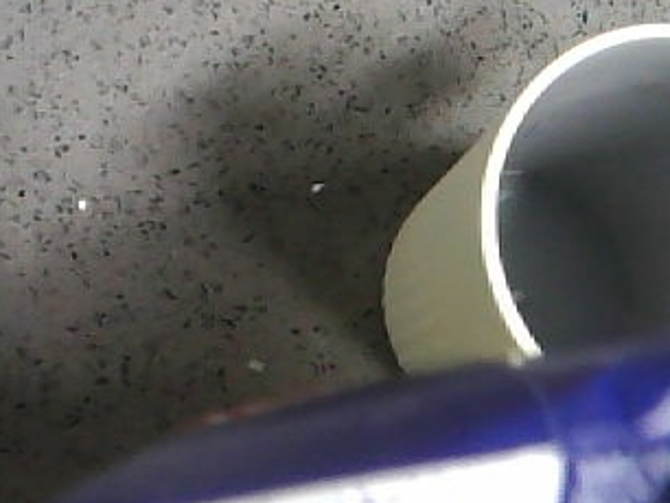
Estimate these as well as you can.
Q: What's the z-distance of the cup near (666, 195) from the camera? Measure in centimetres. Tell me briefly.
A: 25.9 cm.
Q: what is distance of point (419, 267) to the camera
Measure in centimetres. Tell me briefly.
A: That's 25.1 cm.
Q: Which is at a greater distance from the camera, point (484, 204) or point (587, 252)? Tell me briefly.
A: I think point (587, 252).
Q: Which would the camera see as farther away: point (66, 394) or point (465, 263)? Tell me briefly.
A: Probably point (66, 394).
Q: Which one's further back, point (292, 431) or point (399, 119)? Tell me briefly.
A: Point (399, 119), by depth.
